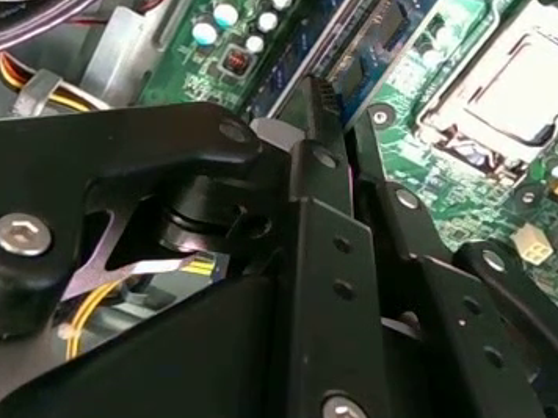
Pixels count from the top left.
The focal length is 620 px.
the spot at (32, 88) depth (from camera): 193 mm.
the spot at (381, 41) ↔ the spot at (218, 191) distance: 83 mm.
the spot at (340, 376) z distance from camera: 73 mm.
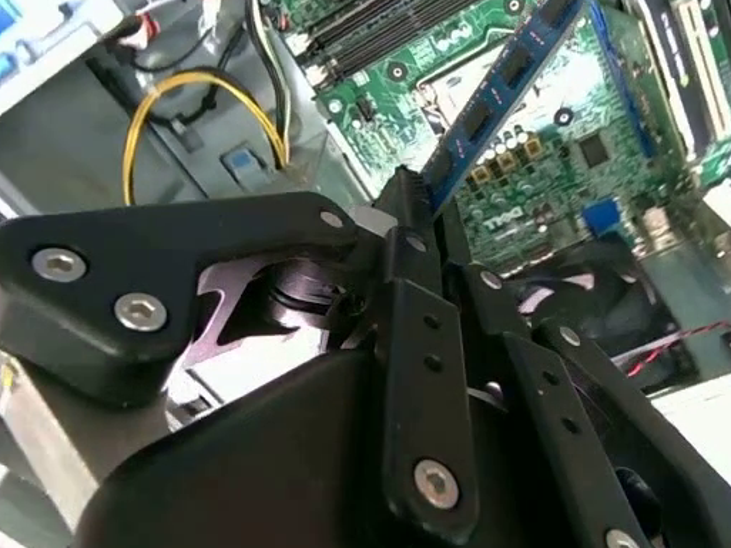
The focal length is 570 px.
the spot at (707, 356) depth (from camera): 255 mm.
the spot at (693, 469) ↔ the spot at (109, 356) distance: 94 mm.
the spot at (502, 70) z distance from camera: 147 mm.
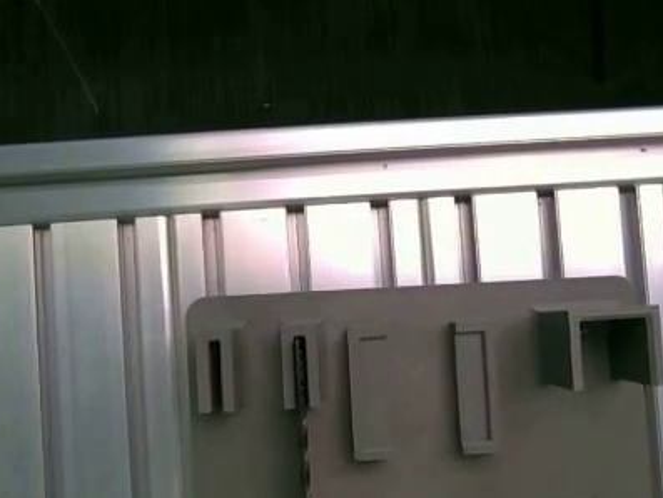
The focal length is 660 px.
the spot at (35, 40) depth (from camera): 1138 mm.
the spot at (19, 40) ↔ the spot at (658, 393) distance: 1154 mm.
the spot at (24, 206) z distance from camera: 311 mm.
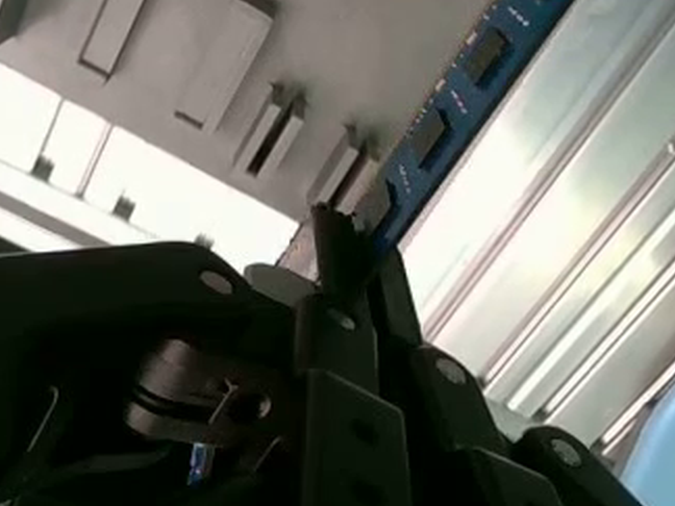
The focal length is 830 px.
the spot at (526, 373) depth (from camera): 423 mm.
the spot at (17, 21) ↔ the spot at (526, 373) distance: 287 mm.
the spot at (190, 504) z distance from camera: 81 mm.
